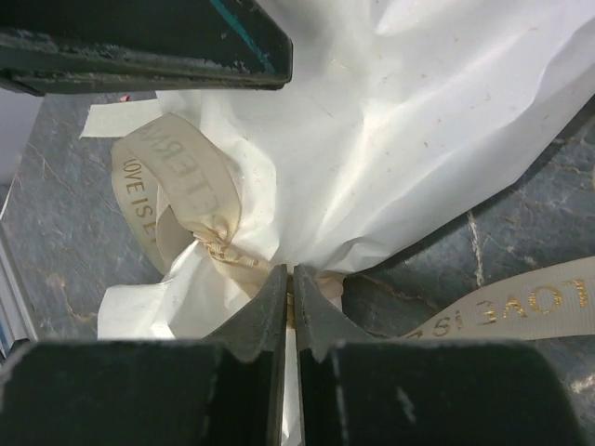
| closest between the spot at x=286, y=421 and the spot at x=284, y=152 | The spot at x=286, y=421 |
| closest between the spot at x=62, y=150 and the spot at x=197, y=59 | The spot at x=197, y=59 |
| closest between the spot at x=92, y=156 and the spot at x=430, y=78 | The spot at x=430, y=78 |
